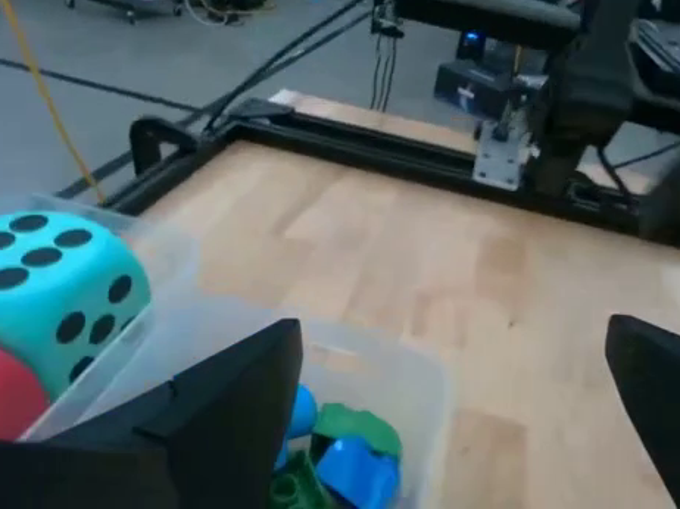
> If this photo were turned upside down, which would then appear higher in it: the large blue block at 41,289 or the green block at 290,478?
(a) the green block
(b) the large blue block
a
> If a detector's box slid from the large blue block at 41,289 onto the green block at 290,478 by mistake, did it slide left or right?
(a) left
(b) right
b
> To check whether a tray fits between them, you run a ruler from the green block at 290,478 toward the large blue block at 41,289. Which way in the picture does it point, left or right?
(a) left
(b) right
a
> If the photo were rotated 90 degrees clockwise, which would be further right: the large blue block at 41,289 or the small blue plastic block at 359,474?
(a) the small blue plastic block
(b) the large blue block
b
